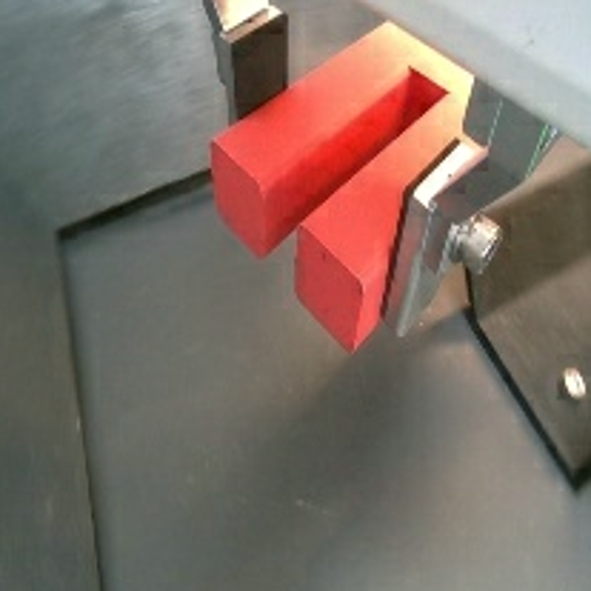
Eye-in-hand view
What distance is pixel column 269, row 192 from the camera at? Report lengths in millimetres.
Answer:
140 mm
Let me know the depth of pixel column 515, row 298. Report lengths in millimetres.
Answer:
247 mm
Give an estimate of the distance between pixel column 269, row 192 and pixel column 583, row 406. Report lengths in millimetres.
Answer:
181 mm
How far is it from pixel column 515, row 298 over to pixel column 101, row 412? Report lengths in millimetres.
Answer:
227 mm
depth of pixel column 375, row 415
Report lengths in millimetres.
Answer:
224 mm
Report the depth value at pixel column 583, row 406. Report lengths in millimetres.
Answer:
218 mm
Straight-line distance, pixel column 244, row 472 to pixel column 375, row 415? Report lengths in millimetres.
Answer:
68 mm
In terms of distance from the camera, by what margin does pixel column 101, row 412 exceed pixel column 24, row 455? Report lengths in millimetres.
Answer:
41 mm
